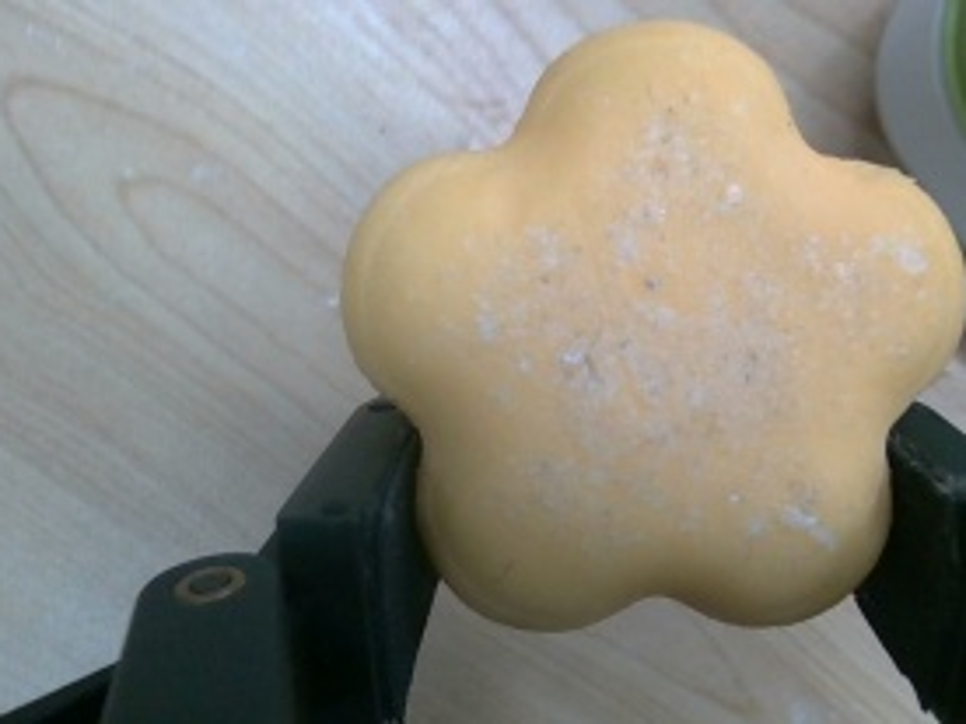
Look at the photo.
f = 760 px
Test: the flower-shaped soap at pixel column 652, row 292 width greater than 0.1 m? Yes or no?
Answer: No.
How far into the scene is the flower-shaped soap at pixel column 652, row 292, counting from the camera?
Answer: ~74 mm.
